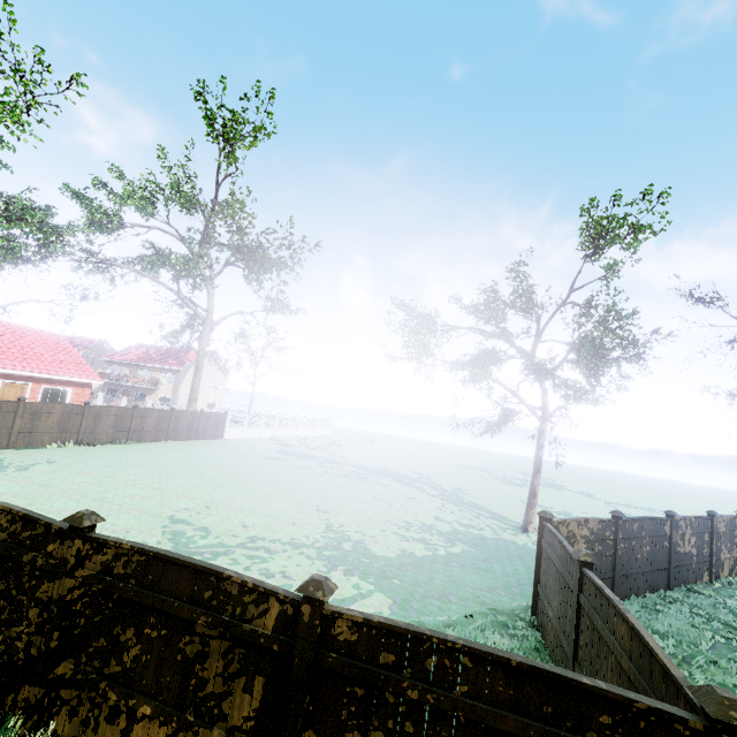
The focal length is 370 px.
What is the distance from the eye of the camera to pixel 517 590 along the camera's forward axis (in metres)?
10.5

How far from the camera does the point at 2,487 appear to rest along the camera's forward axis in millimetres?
12523

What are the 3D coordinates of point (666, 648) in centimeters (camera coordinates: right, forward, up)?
(660, 816, -621)

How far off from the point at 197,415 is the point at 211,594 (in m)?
29.4

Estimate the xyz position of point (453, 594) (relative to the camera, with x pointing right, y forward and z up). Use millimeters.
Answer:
(2191, 9539, -5858)

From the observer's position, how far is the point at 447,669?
10.8 feet

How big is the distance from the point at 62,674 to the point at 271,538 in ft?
24.8

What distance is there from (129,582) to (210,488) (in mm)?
13082

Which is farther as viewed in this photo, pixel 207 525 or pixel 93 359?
pixel 93 359

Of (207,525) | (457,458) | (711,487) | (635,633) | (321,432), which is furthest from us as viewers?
(711,487)

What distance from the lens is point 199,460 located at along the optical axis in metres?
22.4

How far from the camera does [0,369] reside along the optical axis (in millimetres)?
22391

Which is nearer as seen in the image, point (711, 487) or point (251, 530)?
point (251, 530)

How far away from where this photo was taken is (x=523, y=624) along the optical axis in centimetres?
831

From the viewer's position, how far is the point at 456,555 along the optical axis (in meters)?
12.6

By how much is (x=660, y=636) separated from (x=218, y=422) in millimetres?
31837

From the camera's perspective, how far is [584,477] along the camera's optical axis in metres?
53.5

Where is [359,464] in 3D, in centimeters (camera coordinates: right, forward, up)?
(-72, 3062, -799)

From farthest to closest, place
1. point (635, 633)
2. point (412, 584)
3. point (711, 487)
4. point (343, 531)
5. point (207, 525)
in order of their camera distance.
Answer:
1. point (711, 487)
2. point (343, 531)
3. point (207, 525)
4. point (412, 584)
5. point (635, 633)

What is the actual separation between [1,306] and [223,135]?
52.2 metres

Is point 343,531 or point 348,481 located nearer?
point 343,531

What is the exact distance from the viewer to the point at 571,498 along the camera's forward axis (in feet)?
103

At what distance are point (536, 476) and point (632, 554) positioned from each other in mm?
6989
